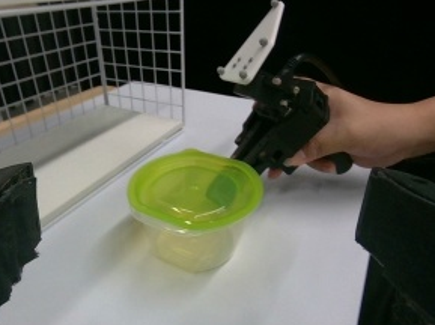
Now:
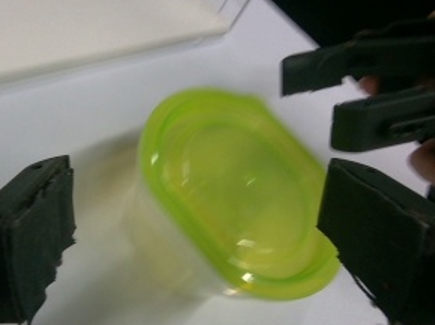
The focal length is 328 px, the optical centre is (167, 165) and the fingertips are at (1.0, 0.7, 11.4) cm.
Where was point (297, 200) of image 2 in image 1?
[229, 184]
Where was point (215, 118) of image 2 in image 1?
[168, 168]
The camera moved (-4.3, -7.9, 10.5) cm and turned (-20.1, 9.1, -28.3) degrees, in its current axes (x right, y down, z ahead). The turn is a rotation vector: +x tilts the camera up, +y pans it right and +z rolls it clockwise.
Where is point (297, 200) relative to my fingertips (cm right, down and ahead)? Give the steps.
Match in image 1: (229, 184)
Lens distortion: small
With the camera's turn undone = (229, 184) rotated by (20.1, -9.1, 28.3) degrees = (191, 87)
Disparity in y = 87 − 200 = -113 px
Pixels from centre = 87 − 165 = -78 px
Depth = (focal length × move down − pixels from centre × move ahead) / disparity = (328 × (-7.9) − (-78) × 10.5) / (-113) = (-2591.2 − (-819)) / (-113) = -1772.2 / (-113) = 15.7 cm
Right of the camera = (x − centre x) × depth / focal length = (297 − 167) × 15.7 / 328 = 6.2 cm
Down from the camera = (y − centre y) × depth / focal length = (200 − 165) × 15.7 / 328 = 1.7 cm
Offset = (right, down, depth) − fingertips = (6.2, 1.7, 15.7) − (1.0, 0.7, 11.4) = (5.2, 1.0, 4.3) cm
Between the fingers? no
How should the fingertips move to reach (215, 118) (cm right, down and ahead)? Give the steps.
Match in image 1: (168, 168)
Lens distortion: small
With the camera's turn undone = (168, 168) rotated by (20.1, -9.1, 28.3) degrees = (144, 39)
Disparity in y = 39 − 118 = -79 px
Pixels from centre = 39 − 165 = -126 px
Depth = (focal length × move down − pixels from centre × move ahead) / disparity = (328 × (-7.9) − (-126) × 10.5) / (-79) = (-2591.2 − (-1323)) / (-79) = -1268.2 / (-79) = 16.1 cm
Right of the camera = (x − centre x) × depth / focal length = (215 − 167) × 16.1 / 328 = 2.4 cm
Down from the camera = (y − centre y) × depth / focal length = (118 − 165) × 16.1 / 328 = -2.3 cm
Offset = (right, down, depth) − fingertips = (2.4, -2.3, 16.1) − (1.0, 0.7, 11.4) = (1.4, -3.0, 4.7) cm
Between the fingers? no
